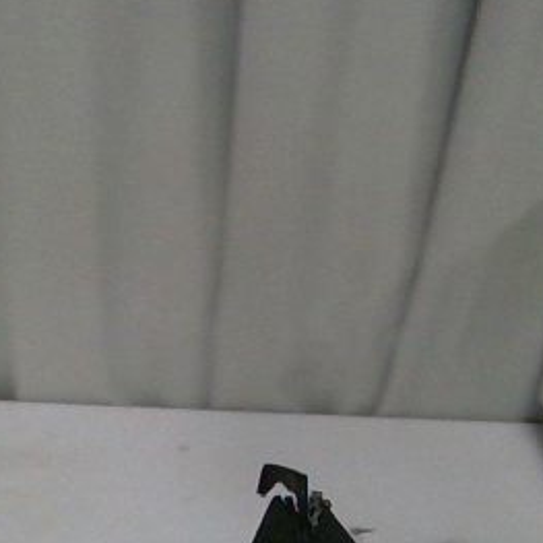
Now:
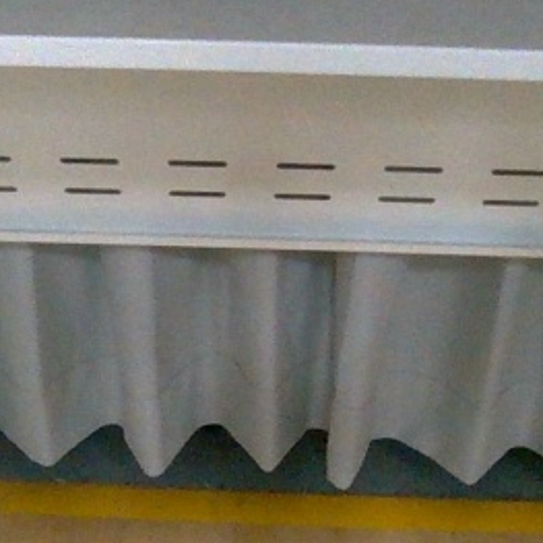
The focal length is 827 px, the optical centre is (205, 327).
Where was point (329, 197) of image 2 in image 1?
hidden
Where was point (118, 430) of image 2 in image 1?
hidden
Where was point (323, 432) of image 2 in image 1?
hidden
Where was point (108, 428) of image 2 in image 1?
hidden
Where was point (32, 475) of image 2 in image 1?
hidden
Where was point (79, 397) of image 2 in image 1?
hidden
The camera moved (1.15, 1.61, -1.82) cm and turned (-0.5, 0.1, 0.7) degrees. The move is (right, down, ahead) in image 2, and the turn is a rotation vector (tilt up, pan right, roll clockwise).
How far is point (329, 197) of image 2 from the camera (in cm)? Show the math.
In image 1: hidden, so can't triangulate
Estimated depth ~ 69.6 cm
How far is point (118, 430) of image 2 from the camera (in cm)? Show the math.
In image 1: hidden, so can't triangulate
Estimated depth ~ 94.2 cm
